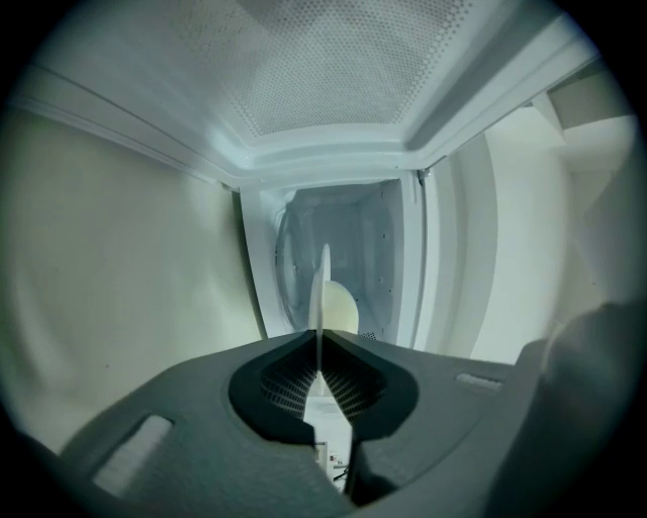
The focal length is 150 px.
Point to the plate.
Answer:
(322, 292)

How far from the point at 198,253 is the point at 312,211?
339mm

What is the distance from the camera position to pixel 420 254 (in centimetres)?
18.2

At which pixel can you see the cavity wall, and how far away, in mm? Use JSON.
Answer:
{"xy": [349, 228], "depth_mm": 437}

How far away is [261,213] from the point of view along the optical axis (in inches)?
7.08

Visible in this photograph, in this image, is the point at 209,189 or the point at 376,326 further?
the point at 376,326

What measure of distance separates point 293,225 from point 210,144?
263mm

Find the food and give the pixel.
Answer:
(340, 309)

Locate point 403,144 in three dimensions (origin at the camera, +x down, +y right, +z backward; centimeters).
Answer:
(-10.1, 7.4, -10.9)

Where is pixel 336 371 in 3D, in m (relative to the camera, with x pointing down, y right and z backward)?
(0.077, 0.010, -0.088)

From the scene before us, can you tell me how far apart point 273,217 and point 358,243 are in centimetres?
29.1

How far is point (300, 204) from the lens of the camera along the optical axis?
385 mm

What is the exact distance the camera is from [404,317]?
7.94 inches

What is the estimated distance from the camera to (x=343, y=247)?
17.79 inches

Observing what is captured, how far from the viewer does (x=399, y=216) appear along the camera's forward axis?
18.4 cm

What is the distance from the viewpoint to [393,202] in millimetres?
196

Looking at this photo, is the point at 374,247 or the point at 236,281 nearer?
the point at 236,281

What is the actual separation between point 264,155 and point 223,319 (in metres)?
0.18

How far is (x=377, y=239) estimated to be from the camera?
0.34 metres
